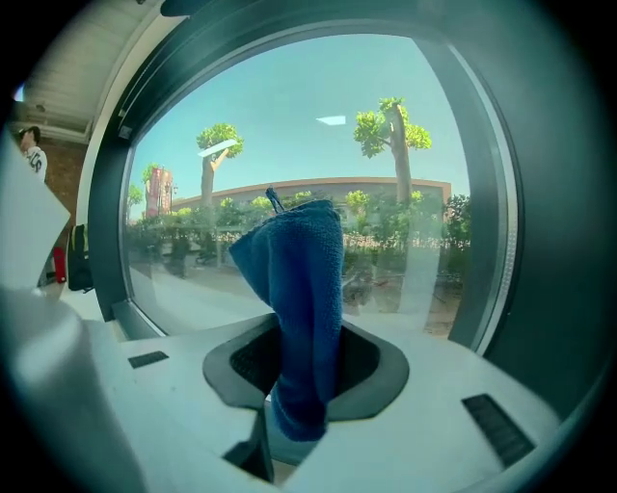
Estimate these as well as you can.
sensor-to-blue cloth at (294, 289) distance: 8.1 centimeters.
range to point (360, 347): 6.4 centimeters.
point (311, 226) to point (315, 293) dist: 3.7 centimeters.
